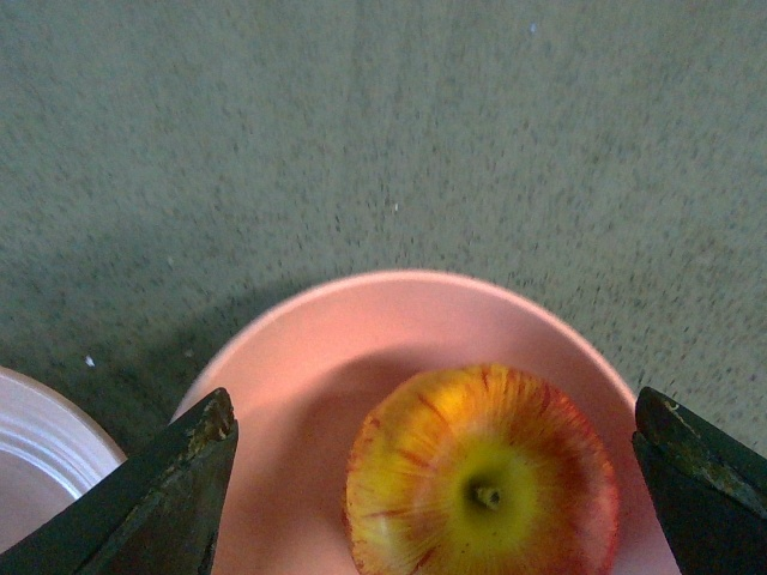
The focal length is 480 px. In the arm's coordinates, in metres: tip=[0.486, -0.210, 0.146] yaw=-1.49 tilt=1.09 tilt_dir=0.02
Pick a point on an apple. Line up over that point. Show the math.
Apple: at (482, 473)
Where the gripper would land: (410, 419)
Offset right in the image ≈ 0.017 m
Offset up in the image ≈ -0.012 m
Image right, in the arm's axes = (cos(yaw), sin(yaw)) = (cos(-1.49), sin(-1.49)) = (0.081, -0.997)
Image up, in the arm's axes = (-sin(yaw), cos(yaw)) = (0.997, 0.081)
Move = offset right * image right + offset up * image up = 0.017 * (0.081, -0.997) + (-0.012) * (0.997, 0.081) = (-0.011, -0.018) m
Target = tip + move = (0.486, -0.210) + (-0.011, -0.018) = (0.475, -0.228) m
Distance to move = sqrt((-0.011)^2 + (-0.018)^2) = 0.021 m
Already lined up (within 0.02 m)? 0.021 >= 0.02, so no
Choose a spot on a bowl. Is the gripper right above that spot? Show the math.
Bowl: at (301, 373)
Where the gripper would land: (410, 419)
Offset right in the image ≈ -0.028 m
Offset up in the image ≈ 0.021 m
Image right, in the arm's axes = (cos(yaw), sin(yaw)) = (cos(-1.49), sin(-1.49)) = (0.081, -0.997)
Image up, in the arm's axes = (-sin(yaw), cos(yaw)) = (0.997, 0.081)
Move = offset right * image right + offset up * image up = -0.028 * (0.081, -0.997) + 0.021 * (0.997, 0.081) = (0.019, 0.030) m
Target = tip + move = (0.486, -0.210) + (0.019, 0.030) = (0.505, -0.180) m
Distance to move = sqrt(0.019^2 + 0.030^2) = 0.036 m
Lined up (within 0.02 m)? 0.036 >= 0.02, so no
